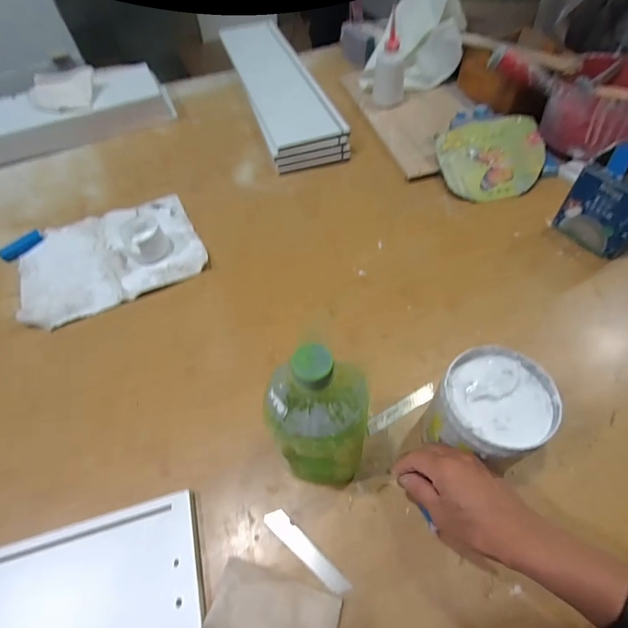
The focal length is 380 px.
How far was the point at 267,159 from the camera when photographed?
28.97 inches

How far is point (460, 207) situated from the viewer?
0.651 metres

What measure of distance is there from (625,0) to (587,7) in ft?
0.215

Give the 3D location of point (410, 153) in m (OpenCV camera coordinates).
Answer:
(0.181, -0.302, 0.716)

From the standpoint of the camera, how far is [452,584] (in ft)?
1.172

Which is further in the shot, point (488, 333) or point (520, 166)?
point (520, 166)

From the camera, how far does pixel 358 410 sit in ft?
0.980

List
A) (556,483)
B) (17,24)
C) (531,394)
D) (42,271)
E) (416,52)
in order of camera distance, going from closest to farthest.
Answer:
(531,394), (556,483), (42,271), (416,52), (17,24)

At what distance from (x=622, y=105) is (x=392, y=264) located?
0.426 metres

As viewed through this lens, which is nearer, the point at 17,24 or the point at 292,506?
the point at 292,506

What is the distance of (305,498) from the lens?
0.409 m

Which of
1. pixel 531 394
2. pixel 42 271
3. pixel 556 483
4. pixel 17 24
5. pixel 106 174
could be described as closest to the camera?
pixel 531 394

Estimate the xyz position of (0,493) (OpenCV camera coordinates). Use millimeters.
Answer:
(-350, 200, 426)

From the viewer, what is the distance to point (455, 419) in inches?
13.23

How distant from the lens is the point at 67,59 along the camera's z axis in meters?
1.629

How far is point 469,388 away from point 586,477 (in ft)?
0.601

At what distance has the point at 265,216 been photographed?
651 mm

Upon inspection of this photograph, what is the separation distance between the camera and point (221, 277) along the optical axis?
58.1 cm

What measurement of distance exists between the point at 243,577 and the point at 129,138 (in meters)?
0.813

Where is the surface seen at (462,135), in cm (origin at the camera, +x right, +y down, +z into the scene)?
(26.9, -32.4, 69.2)

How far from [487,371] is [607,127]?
530mm

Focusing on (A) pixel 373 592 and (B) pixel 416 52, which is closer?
(A) pixel 373 592

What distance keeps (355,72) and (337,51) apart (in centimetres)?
13.9
